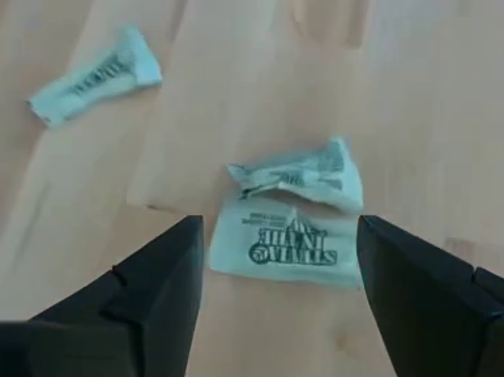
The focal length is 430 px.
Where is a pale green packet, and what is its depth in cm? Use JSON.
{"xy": [276, 244], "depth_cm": 16.5}
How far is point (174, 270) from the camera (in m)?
0.076
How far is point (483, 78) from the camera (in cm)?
19.0
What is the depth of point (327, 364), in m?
0.154
